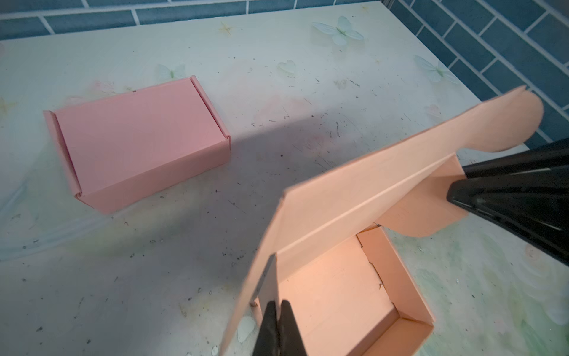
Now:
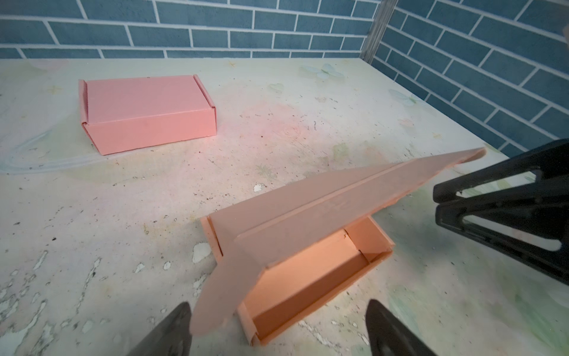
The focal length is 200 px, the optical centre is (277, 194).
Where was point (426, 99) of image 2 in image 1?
[451, 65]
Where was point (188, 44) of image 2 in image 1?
[164, 0]
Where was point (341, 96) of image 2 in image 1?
[362, 76]
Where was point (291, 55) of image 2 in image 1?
[296, 3]
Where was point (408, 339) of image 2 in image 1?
on the gripper
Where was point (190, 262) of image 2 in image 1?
[236, 342]
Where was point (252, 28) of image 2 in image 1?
out of view
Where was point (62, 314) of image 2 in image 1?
out of view
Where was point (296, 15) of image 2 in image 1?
out of view
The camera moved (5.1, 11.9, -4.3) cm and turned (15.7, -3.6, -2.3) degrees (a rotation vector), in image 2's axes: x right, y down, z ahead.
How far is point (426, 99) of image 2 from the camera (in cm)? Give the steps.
Same point in image 1: (451, 65)
Lens distortion: small, but non-square pixels can throw off triangulation
Depth ≈ 59.8 cm
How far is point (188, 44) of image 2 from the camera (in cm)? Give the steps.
Same point in image 1: (164, 0)
Lens distortion: small, but non-square pixels can throw off triangulation
Depth ≈ 48.7 cm
